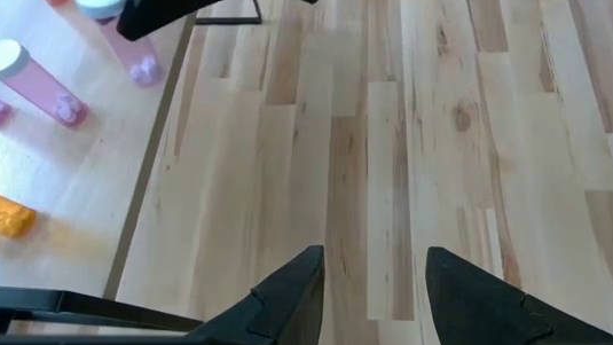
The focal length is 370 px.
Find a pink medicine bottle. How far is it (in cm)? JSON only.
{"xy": [8, 64], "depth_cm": 28.7}
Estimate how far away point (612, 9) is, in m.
0.471
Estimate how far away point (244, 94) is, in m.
0.459
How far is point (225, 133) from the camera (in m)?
0.439
